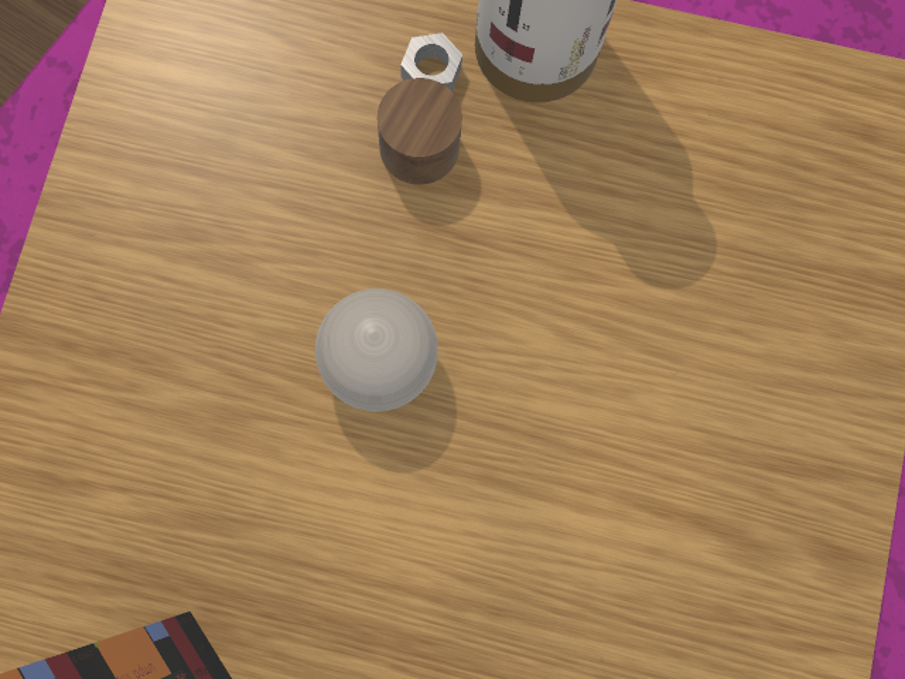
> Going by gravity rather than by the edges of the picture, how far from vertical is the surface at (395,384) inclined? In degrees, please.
39 deg
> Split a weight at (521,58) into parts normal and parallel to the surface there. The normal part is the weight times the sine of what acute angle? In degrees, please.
0 deg
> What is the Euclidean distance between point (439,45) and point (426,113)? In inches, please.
1.5 inches
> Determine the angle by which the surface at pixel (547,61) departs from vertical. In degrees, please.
0 deg
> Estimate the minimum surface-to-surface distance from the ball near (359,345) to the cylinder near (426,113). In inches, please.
1.8 inches
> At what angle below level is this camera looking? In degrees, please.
77 deg
